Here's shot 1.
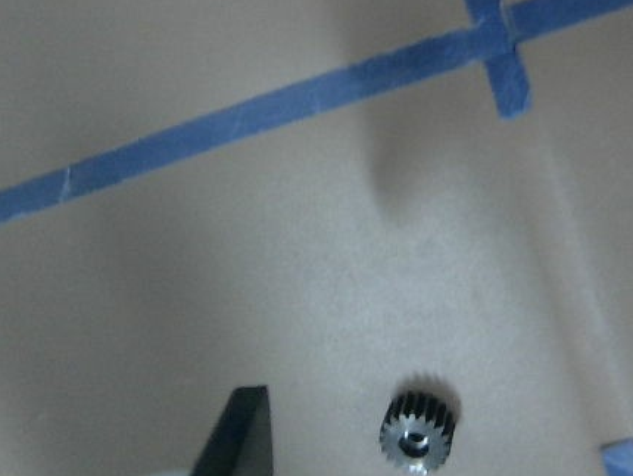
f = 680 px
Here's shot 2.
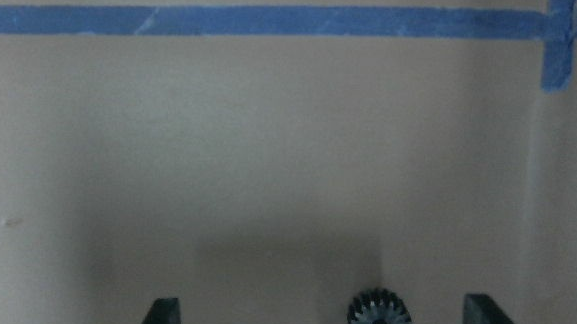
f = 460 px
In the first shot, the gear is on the right.
